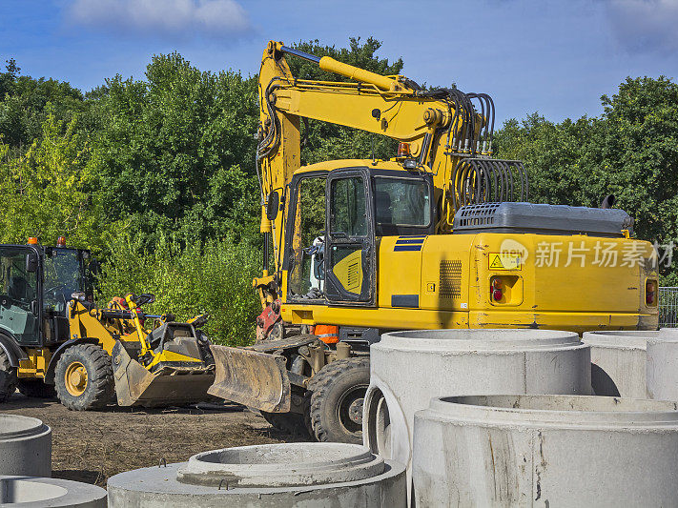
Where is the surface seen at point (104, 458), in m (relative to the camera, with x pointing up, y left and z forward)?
(-2.19, 2.51, 9.94)

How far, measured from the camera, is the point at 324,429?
9.63 metres

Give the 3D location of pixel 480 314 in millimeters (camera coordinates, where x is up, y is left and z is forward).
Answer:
(-615, -1444, 9561)

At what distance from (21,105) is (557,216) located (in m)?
42.6

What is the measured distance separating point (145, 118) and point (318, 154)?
6943 millimetres

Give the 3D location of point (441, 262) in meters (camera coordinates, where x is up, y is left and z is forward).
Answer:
(-0.09, -1.08, 9.88)

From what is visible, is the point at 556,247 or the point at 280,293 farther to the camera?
the point at 280,293

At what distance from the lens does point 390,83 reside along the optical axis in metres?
13.3

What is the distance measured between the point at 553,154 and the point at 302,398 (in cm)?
2340

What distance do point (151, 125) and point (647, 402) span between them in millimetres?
29283

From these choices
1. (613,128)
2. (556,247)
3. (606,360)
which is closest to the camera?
(606,360)

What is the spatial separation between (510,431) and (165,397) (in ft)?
30.3

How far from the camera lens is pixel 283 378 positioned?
9901 mm

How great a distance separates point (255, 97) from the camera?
132 ft

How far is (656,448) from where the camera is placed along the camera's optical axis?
4.21 m

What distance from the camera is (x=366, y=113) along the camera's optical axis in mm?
13528

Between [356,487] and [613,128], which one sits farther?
[613,128]

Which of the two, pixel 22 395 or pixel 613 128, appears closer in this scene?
pixel 22 395

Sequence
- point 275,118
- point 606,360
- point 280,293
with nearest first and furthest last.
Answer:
1. point 606,360
2. point 280,293
3. point 275,118

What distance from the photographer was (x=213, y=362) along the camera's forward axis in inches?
515

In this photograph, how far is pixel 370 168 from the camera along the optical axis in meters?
10.8

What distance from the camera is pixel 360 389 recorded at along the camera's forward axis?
9.80 m

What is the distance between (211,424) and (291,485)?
8.61 meters
